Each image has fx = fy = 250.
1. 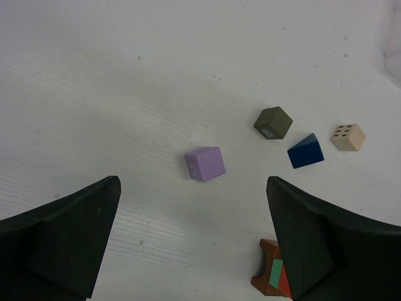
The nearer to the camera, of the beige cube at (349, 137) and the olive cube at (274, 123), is the olive cube.
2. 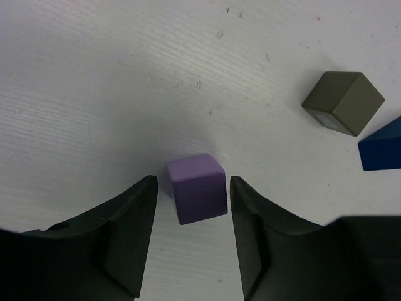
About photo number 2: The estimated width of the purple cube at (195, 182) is 3 centimeters.
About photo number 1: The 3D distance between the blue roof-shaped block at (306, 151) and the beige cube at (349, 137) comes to 8 centimeters.
